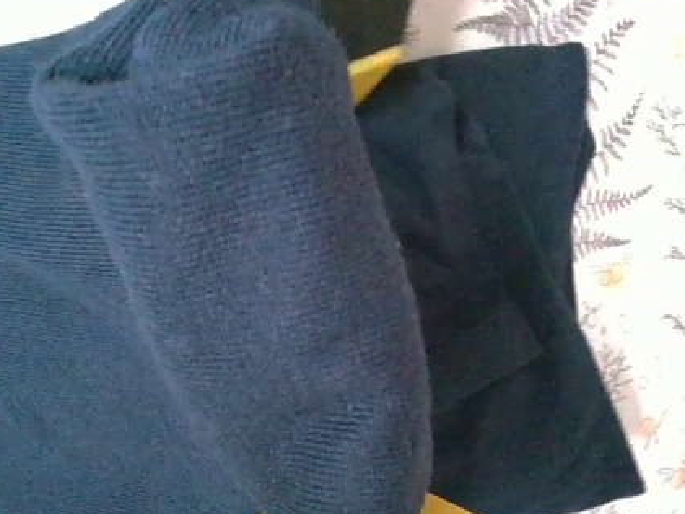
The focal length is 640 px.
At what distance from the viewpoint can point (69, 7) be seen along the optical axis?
204 mm

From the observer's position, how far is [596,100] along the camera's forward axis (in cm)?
27.4

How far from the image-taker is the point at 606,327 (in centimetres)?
28.6

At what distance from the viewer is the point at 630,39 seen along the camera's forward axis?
0.912 feet

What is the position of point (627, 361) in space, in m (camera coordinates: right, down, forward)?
(0.133, 0.049, 0.291)

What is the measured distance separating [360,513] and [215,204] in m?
0.04

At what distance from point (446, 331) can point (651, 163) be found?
12.9 centimetres

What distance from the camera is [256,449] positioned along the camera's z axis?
0.07 m

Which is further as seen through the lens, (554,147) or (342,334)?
(554,147)

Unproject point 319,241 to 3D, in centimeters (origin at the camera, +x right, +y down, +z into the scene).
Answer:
(-0.2, -0.1, 6.3)

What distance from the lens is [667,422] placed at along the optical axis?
303 mm

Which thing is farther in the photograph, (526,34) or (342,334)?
(526,34)

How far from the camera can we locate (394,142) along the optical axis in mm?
229

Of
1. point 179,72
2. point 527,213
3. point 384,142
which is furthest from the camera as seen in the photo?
point 527,213

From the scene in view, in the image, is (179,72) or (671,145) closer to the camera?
(179,72)

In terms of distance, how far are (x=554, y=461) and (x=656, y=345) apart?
0.08 meters

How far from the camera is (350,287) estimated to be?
2.54 inches

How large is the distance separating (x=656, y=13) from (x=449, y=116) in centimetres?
12.4

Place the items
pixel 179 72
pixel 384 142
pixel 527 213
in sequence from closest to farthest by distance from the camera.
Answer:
pixel 179 72 → pixel 384 142 → pixel 527 213

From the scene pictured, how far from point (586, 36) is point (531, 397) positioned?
0.15 meters

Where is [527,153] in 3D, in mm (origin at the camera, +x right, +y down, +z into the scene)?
(73, -40, 250)

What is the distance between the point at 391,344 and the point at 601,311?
244mm

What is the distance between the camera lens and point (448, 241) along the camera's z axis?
0.24m
